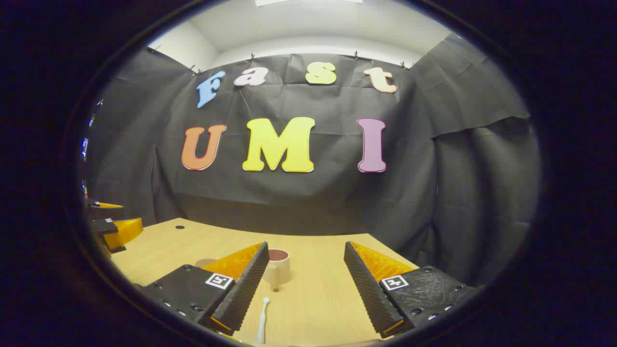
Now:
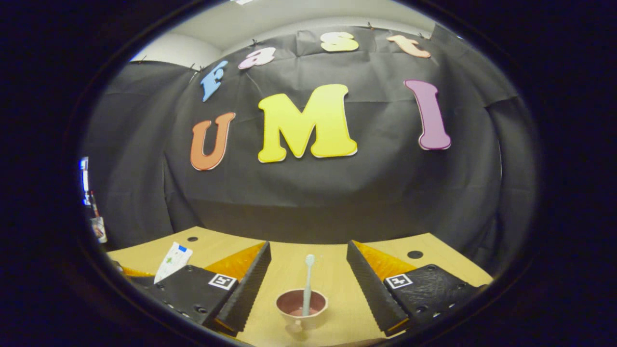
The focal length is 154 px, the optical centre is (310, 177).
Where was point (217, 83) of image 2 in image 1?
[212, 93]
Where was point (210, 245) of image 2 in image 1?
[194, 232]
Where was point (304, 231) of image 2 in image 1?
[270, 223]
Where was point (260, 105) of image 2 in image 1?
[248, 125]
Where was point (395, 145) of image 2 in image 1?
[339, 167]
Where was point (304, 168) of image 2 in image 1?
[275, 177]
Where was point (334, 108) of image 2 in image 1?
[302, 137]
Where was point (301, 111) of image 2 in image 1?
[278, 135]
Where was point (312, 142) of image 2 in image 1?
[283, 160]
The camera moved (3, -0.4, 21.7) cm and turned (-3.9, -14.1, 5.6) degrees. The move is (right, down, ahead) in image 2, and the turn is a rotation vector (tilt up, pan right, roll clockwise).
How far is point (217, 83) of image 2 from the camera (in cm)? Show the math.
In image 1: (212, 93)
Lens distortion: too large to triangulate
Estimated depth: about 61.3 cm
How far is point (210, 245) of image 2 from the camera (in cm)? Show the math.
In image 1: (194, 232)
Lens distortion: too large to triangulate
Estimated depth: about 45.9 cm
